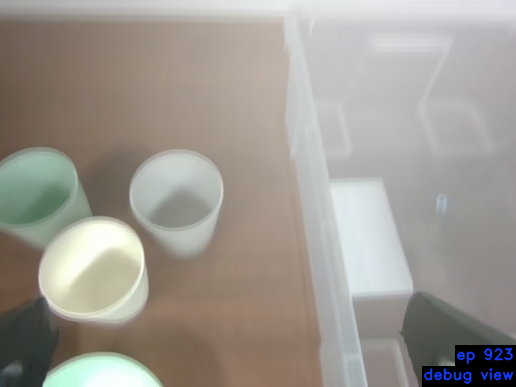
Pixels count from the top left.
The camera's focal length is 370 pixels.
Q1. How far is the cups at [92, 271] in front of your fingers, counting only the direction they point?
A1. 195 millimetres forward.

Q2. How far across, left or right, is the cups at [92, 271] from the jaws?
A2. Roughly 129 millimetres to the left.

